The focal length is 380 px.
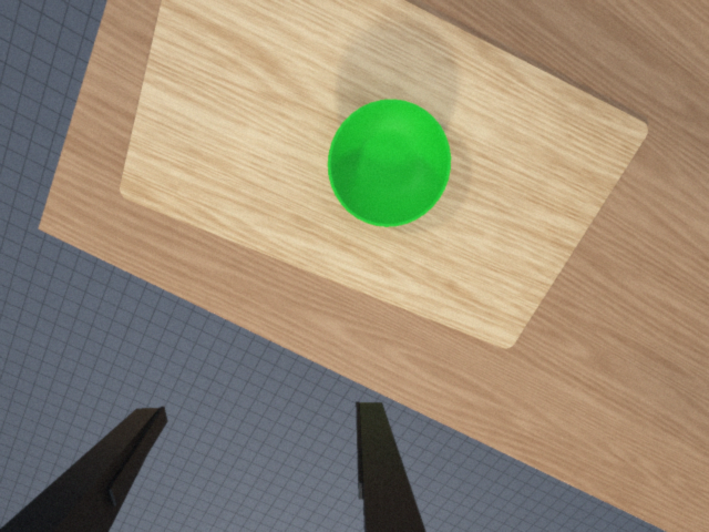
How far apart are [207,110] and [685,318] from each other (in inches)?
22.50

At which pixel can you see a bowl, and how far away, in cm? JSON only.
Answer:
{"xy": [389, 163], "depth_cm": 37.4}

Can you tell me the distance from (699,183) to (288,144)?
1.388 ft

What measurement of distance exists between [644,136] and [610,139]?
0.03 metres

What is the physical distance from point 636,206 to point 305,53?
1.215ft

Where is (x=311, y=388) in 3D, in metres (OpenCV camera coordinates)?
(-0.163, 0.469, 1.437)

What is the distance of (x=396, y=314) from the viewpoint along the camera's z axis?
1.425 ft

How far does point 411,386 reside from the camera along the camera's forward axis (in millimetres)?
466

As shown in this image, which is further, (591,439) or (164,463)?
(164,463)

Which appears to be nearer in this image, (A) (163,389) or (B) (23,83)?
(B) (23,83)

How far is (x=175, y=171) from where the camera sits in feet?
1.25

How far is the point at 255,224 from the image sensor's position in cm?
39.8

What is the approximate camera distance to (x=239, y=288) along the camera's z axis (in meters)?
0.42

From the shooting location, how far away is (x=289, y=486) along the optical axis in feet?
5.22

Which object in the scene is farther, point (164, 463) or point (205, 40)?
point (164, 463)

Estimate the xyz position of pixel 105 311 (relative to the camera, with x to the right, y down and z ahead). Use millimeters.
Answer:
(-885, 164, 1335)

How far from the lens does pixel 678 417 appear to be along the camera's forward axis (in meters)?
0.48

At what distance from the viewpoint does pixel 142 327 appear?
1355 mm
